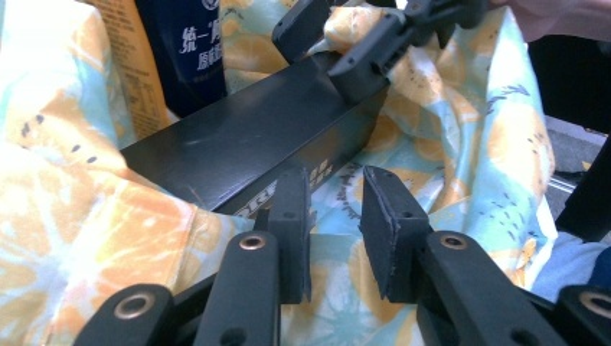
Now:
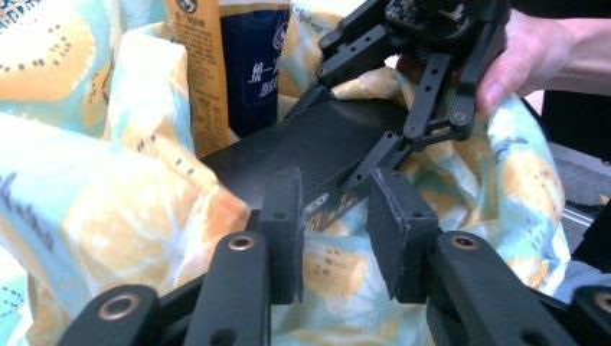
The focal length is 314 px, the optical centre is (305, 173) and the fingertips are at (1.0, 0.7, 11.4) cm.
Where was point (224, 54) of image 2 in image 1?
[140, 17]
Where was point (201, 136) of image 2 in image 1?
[138, 120]
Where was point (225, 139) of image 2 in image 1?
[165, 121]
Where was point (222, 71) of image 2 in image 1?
[144, 39]
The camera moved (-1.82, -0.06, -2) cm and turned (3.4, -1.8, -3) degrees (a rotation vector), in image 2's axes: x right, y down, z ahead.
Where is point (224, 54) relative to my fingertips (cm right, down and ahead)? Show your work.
Same point in image 1: (140, 17)
Lens distortion: small
With the camera's turn undone = (140, 17) rotated by (-3.4, 1.8, 3) degrees = (164, 34)
Disparity in x = 164 - 224 = -60 px
Pixels from centre = 164 - 305 = -141 px
Depth = (focal length · move right - pixels from centre · move ahead) / disparity = (314 · (-1.82) - (-141) · (-2)) / (-60) = (-571.48 - 282) / (-60) = -853.48 / (-60) = 14.2 cm
Right of the camera = (x - centre x) · depth / focal length = (224 - 305) · 14.2 / 314 = -3.7 cm
Down from the camera = (y - centre y) · depth / focal length = (54 - 173) · 14.2 / 314 = -5.4 cm
From the fingertips = (right, down, depth) - fingertips = (-3.7, -5.4, 14.2) - (1.0, 0.7, 11.4) = (-4.7, -6.1, 2.8) cm
Between the fingers? no
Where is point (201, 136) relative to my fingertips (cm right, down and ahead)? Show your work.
Same point in image 1: (138, 120)
Lens distortion: small
With the camera's turn undone = (138, 120) rotated by (-3.4, 1.8, 3) degrees = (154, 131)
Disparity in x = 154 - 201 = -47 px
Pixels from centre = 154 - 305 = -151 px
Depth = (focal length · move right - pixels from centre · move ahead) / disparity = (314 · (-1.82) - (-151) · (-2)) / (-47) = (-571.48 - 302) / (-47) = -873.48 / (-47) = 18.6 cm
Right of the camera = (x - centre x) · depth / focal length = (201 - 305) · 18.6 / 314 = -6.2 cm
Down from the camera = (y - centre y) · depth / focal length = (136 - 173) · 18.6 / 314 = -2.2 cm
From the fingertips = (right, down, depth) - fingertips = (-6.2, -2.2, 18.6) - (1.0, 0.7, 11.4) = (-7.2, -2.9, 7.2) cm
Between the fingers? no
